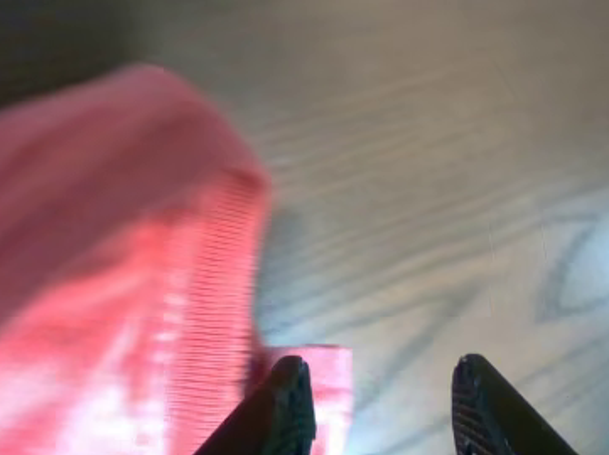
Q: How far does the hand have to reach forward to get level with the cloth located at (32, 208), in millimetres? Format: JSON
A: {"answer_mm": 23}
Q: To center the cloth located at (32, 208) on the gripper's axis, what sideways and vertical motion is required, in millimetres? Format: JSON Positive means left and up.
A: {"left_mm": 68, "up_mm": 22}
